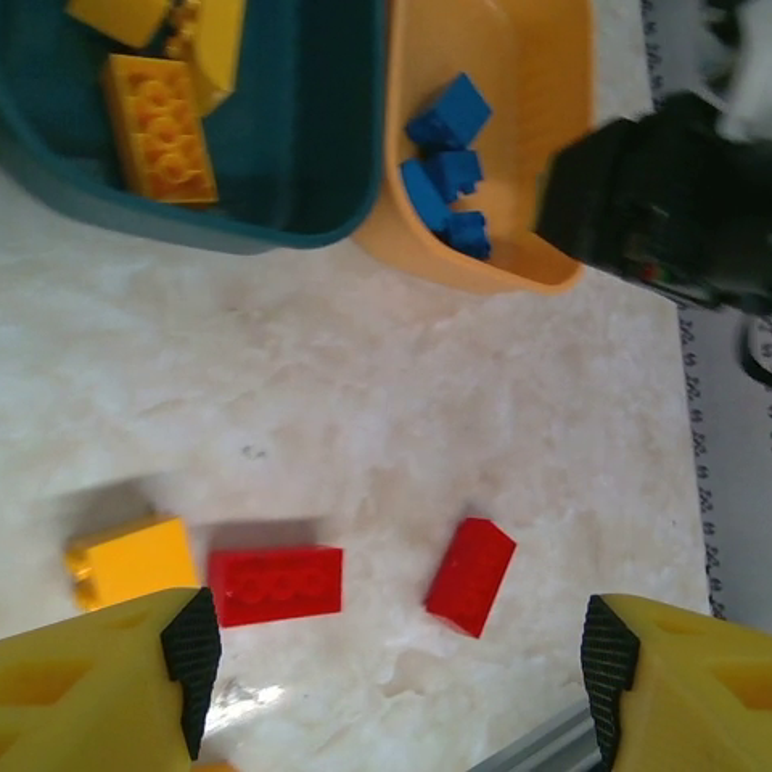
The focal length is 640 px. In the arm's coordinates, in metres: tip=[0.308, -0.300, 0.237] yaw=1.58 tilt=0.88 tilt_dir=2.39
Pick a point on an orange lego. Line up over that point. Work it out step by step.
Orange lego: pixel (151, 95)
Spot straight below the gripper: (58, 527)
Offset right in the picture ≈ 0.018 m
Offset up in the picture ≈ 0.188 m
Picture right, in the arm's axes = (cos(yaw), sin(yaw)) = (cos(1.58), sin(1.58)) = (-0.009, 1.000)
Picture up, in the arm's axes = (-sin(yaw), cos(yaw)) = (-1.000, -0.009)
Move = offset right * picture right + offset up * picture up = 0.018 * (-0.009, 1.000) + 0.188 * (-1.000, -0.009) = (-0.188, 0.016) m
New position = tip + move = (0.308, -0.300) + (-0.188, 0.016) = (0.120, -0.284) m
Length of the move = sqrt((-0.188)^2 + 0.016^2) = 0.189 m
Already lined up (within 0.02 m)? 0.189 >= 0.02, so no
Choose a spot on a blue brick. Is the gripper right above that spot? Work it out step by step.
Blue brick: pixel (459, 113)
Spot straight below the gripper: (58, 527)
Offset right in the picture ≈ 0.191 m
Offset up in the picture ≈ 0.238 m
Picture right, in the arm's axes = (cos(yaw), sin(yaw)) = (cos(1.58), sin(1.58)) = (-0.009, 1.000)
Picture up, in the arm's axes = (-sin(yaw), cos(yaw)) = (-1.000, -0.009)
Move = offset right * picture right + offset up * picture up = 0.191 * (-0.009, 1.000) + 0.238 * (-1.000, -0.009) = (-0.240, 0.189) m
New position = tip + move = (0.308, -0.300) + (-0.240, 0.189) = (0.068, -0.111) m
Length of the move = sqrt((-0.240)^2 + 0.189^2) = 0.305 m
Lined up (within 0.02 m)? 0.305 >= 0.02, so no
